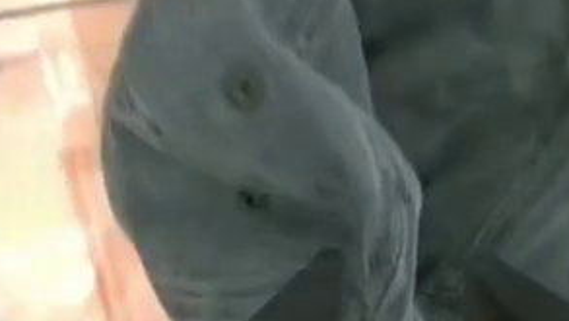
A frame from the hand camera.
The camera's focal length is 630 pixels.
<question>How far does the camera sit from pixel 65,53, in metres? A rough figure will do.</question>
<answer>Approximately 0.31 metres.</answer>
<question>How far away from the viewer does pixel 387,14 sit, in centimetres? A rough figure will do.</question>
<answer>Roughly 15 centimetres.</answer>
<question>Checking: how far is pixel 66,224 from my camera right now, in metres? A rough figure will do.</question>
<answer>0.32 metres.</answer>
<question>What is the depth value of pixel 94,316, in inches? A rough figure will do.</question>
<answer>Somewhere near 13 inches.</answer>
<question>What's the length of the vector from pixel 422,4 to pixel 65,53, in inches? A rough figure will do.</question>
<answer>I'd say 8 inches.</answer>
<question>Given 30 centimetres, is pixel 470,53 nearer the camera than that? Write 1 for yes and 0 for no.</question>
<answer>1</answer>
